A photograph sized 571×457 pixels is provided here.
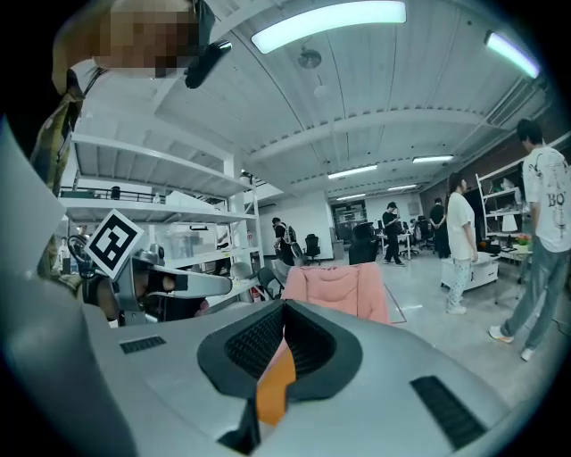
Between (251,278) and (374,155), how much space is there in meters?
3.988

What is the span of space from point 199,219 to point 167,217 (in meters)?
0.349

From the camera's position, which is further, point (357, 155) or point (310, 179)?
point (310, 179)

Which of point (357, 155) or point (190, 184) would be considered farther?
point (357, 155)

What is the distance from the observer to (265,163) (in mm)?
3016

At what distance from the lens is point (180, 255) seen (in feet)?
3.025

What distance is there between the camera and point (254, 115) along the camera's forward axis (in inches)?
62.64

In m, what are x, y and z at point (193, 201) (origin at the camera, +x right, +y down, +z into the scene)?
(-3.222, -1.109, 4.032)

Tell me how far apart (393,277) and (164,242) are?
3701 millimetres

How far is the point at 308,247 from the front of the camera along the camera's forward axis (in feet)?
16.388

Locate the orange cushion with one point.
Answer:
(274, 383)

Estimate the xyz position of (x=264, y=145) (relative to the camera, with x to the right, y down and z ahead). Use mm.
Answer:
(-434, -1715, 2349)

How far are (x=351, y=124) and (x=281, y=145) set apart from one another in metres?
1.269

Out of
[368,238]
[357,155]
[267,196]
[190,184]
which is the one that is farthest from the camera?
[267,196]

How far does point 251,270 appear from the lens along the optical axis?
182.1cm

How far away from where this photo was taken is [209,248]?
1148 millimetres

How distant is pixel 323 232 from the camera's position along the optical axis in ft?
16.129

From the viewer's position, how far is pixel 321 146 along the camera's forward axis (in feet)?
8.313
